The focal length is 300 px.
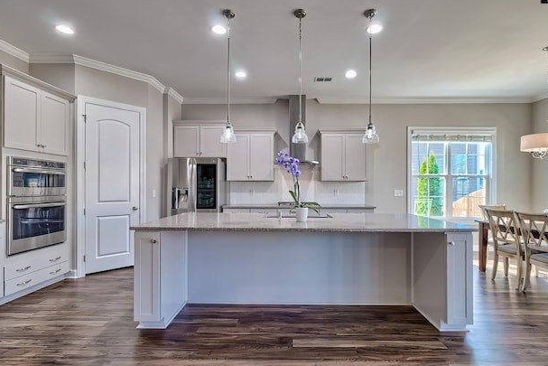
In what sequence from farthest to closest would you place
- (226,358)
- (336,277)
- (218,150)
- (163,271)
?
(218,150), (336,277), (163,271), (226,358)

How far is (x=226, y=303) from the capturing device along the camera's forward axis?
9.77 feet

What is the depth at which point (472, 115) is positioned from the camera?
5.55 metres

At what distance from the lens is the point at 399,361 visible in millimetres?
2013

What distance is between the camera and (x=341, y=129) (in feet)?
17.0

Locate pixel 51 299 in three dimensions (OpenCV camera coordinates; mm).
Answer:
(-2266, 1184, 3137)

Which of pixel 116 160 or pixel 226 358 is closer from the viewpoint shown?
pixel 226 358

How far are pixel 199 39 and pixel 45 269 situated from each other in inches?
121

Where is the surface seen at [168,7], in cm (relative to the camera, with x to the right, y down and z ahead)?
(-95, -157, 274)

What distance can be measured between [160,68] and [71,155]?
5.26 ft

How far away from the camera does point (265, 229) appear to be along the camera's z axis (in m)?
2.33

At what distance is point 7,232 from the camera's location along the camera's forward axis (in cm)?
300

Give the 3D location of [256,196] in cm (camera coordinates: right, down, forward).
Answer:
(-31, 25, 558)

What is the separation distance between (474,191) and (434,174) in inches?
31.4

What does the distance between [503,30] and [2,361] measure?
5.04 m

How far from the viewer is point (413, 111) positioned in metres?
5.59

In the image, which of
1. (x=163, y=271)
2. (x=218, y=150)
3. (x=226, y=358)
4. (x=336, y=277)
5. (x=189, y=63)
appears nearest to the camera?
(x=226, y=358)

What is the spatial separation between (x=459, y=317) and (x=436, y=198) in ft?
12.3

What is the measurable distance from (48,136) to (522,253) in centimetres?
551

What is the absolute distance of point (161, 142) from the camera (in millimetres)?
4994

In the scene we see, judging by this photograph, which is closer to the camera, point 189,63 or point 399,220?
point 399,220

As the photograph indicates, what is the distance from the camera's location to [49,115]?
3.52 metres
